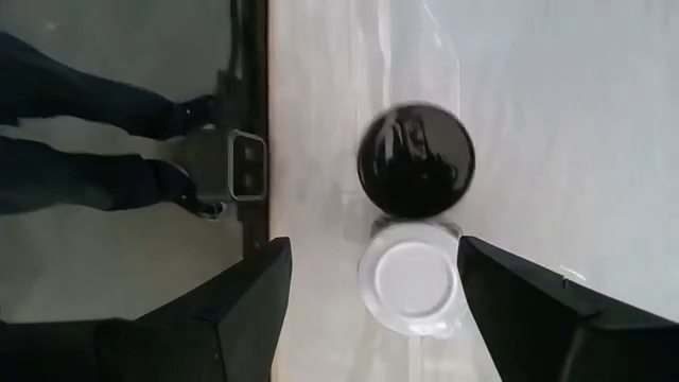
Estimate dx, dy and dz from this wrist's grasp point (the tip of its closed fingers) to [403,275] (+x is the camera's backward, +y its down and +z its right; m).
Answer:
(-0.025, 0.014, 0.012)

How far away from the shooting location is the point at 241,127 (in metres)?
0.239

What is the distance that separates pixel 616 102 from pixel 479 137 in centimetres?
8.5

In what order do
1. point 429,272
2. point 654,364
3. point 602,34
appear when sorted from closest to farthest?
point 654,364, point 429,272, point 602,34

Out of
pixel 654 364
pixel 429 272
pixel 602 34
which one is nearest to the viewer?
pixel 654 364

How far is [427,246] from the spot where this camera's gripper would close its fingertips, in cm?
3.2

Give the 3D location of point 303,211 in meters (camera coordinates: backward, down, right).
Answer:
(-0.254, 0.014, -0.031)

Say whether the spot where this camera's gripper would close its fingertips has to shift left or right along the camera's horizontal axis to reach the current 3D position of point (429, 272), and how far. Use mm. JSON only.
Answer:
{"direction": "right", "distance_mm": 22}

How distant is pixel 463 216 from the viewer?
0.232 m

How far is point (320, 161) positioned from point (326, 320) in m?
0.117

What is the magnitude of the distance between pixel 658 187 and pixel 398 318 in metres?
0.195

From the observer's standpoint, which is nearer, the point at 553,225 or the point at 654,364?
the point at 654,364

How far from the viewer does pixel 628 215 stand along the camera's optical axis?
0.214 metres

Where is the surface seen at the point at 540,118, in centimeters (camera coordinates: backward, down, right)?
(-22.3, -4.8, 12.6)

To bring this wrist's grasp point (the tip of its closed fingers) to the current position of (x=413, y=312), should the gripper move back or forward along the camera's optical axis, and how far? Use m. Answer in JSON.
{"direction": "forward", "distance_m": 0.025}

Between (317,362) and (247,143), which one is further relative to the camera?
(317,362)

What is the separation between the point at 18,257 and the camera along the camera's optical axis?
0.776m

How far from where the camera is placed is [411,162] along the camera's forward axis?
0.132 meters

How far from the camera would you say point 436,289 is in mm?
134

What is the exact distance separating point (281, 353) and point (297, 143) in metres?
0.159

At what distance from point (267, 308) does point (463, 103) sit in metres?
0.198

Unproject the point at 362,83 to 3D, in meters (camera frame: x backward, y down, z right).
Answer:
(-0.245, -0.077, 0.011)

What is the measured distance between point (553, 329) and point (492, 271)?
0.071 feet

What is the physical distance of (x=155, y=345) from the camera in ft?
0.140

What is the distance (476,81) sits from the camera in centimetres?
23.0

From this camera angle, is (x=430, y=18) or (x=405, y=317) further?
(x=430, y=18)

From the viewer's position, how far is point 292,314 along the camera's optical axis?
258 mm
